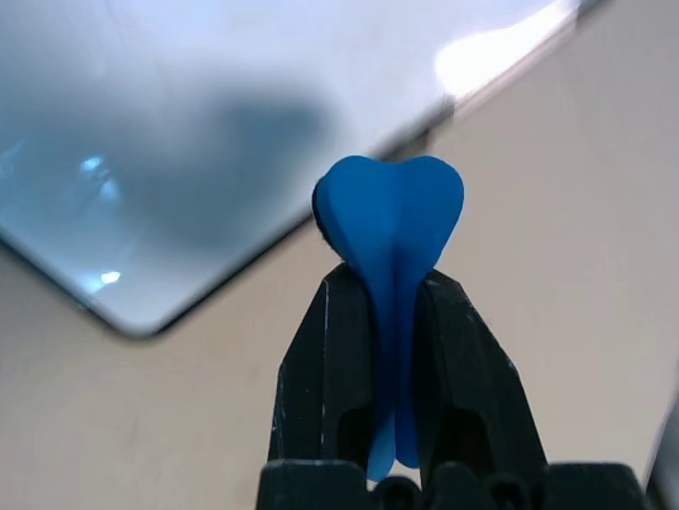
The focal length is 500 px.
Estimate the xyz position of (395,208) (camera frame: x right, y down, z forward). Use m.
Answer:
(0.013, -0.011, 0.113)

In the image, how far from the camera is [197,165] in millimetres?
158

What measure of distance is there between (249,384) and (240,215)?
7.7 cm

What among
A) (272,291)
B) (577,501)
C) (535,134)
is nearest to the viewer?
(577,501)

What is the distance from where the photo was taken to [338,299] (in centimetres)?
10.3

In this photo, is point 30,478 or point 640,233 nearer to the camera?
point 30,478

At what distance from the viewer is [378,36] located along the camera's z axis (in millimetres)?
149

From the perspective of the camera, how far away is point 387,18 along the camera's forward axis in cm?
14.7

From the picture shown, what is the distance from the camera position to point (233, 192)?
16.4 cm

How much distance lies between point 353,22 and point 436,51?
0.03m

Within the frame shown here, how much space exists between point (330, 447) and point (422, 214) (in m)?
0.06

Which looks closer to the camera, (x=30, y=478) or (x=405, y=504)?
(x=405, y=504)

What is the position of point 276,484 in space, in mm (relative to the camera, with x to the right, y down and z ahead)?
(-8, 28, 62)

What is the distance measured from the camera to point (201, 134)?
15.5cm

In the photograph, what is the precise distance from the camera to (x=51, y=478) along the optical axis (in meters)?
0.16

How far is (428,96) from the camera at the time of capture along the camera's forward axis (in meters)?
0.16

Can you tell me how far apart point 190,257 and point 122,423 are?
0.06 meters

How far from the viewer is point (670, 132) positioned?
1.644 ft

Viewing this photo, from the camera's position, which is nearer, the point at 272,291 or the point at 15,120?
the point at 15,120

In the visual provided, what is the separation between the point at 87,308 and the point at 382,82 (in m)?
0.13

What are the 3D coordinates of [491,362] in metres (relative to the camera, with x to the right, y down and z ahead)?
(0.027, 0.019, 0.089)

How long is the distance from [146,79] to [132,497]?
0.14 m

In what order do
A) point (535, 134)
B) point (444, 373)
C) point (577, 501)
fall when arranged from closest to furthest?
point (577, 501) → point (444, 373) → point (535, 134)
